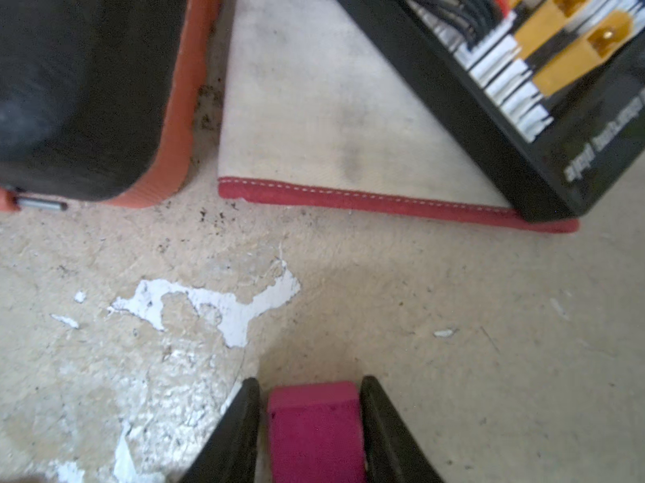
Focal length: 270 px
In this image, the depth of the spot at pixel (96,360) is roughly 9.6 cm.
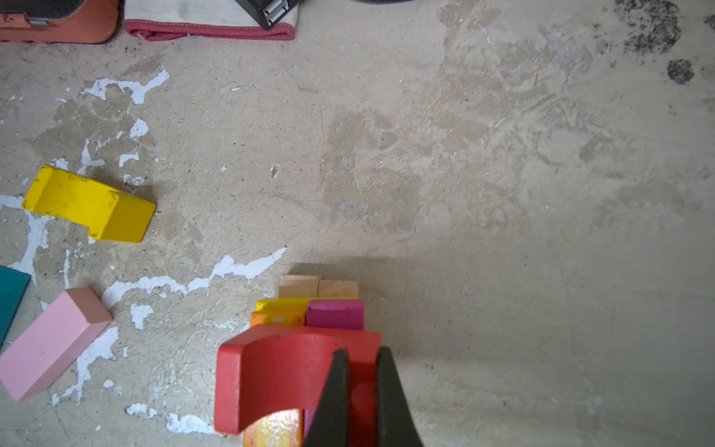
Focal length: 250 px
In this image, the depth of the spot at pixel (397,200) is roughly 17.6 cm.
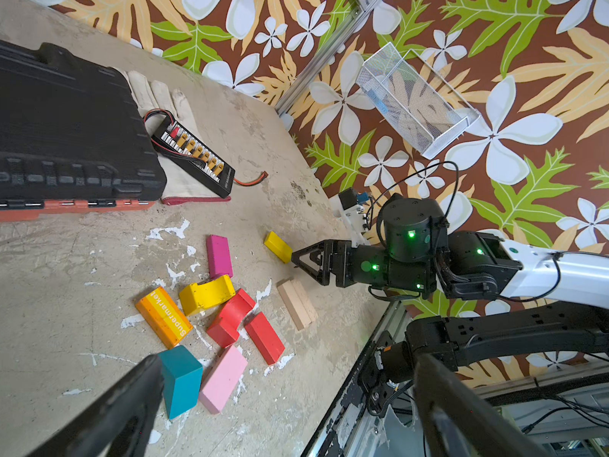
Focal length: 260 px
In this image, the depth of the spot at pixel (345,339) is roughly 50.7 cm.
